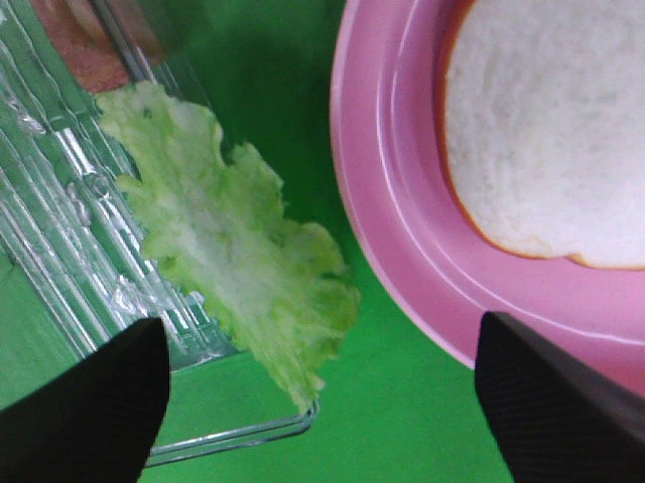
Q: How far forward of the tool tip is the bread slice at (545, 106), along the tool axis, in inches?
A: Approx. 1.8 in
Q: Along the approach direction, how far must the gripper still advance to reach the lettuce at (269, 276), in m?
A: Approx. 0.028 m
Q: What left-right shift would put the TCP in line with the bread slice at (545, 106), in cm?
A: Right: 6.7 cm
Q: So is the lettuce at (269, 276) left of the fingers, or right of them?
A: Left
